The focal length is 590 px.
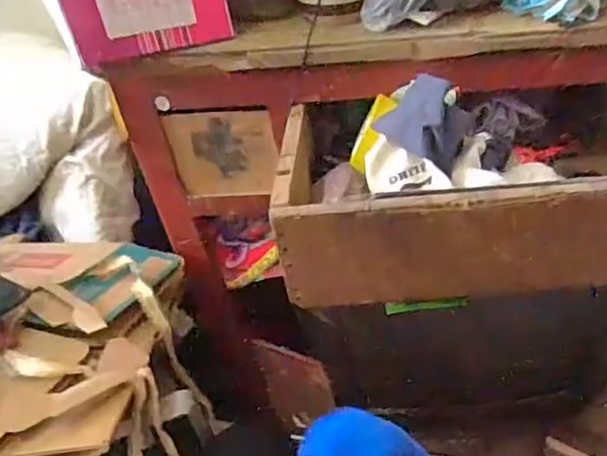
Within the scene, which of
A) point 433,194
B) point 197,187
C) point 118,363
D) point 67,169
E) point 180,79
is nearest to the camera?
point 433,194

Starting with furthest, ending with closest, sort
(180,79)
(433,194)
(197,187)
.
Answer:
(197,187) > (180,79) > (433,194)

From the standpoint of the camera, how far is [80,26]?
657 mm

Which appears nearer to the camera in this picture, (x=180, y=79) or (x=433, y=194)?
(x=433, y=194)

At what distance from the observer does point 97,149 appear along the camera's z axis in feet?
3.25

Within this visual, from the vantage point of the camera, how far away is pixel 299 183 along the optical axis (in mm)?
601

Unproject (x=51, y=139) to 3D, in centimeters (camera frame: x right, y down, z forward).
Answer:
(-36.7, -12.6, 98.3)

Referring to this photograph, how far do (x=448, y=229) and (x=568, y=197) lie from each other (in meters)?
0.11

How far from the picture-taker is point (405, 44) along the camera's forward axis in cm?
66.1

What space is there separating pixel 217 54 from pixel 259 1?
0.12m

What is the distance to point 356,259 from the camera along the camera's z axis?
0.57 meters

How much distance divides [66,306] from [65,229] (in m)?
0.34

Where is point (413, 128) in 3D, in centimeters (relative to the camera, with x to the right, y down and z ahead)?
(10.4, -9.0, 54.9)

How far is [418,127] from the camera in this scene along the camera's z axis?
1.794 feet

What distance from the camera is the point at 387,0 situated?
64.2cm

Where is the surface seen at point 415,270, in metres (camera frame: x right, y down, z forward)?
(0.111, 0.042, 0.569)

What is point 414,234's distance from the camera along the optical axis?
54.2 centimetres

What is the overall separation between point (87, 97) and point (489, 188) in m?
0.66

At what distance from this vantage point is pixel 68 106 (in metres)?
0.96

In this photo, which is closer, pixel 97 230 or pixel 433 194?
pixel 433 194

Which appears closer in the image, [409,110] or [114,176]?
[409,110]

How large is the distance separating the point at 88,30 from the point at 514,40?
435 mm

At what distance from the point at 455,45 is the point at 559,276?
0.895ft
